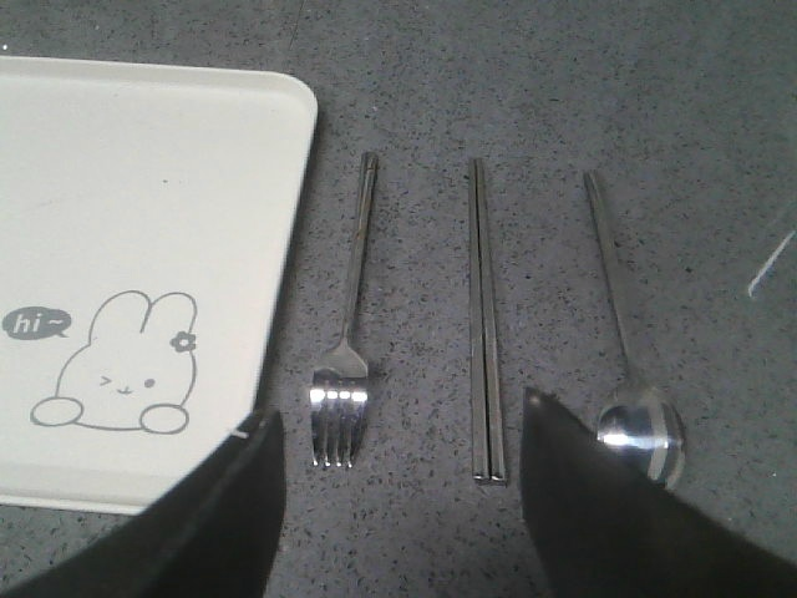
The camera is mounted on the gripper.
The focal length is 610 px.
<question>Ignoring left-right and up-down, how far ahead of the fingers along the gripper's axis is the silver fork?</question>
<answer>about 13.9 centimetres</answer>
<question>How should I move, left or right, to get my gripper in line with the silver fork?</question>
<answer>left</answer>
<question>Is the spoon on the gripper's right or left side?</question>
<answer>right</answer>
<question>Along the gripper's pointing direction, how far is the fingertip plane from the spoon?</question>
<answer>about 13.2 centimetres</answer>
